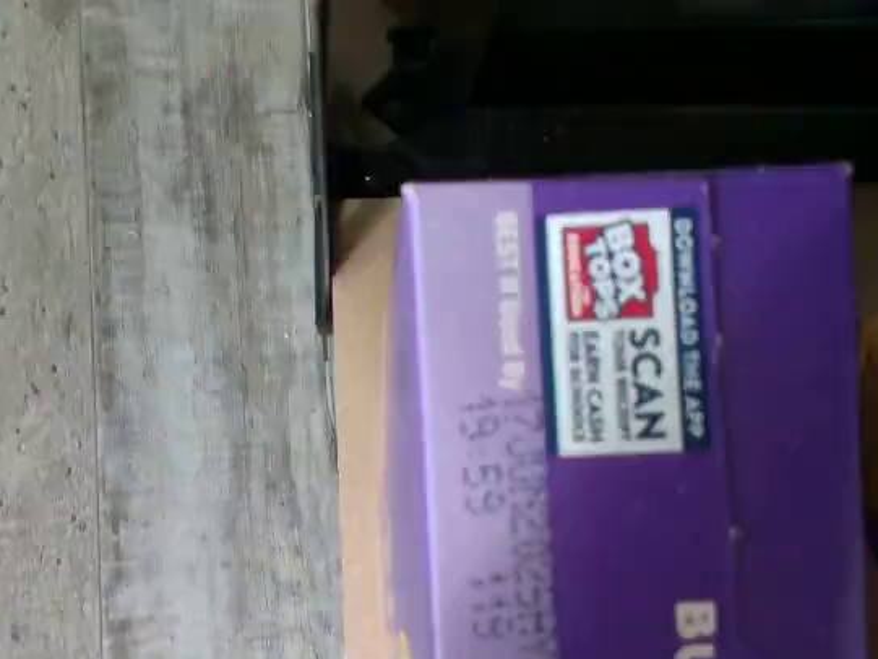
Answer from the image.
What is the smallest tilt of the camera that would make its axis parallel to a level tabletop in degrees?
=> 78°
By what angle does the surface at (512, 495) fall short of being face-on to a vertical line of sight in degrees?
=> 9°
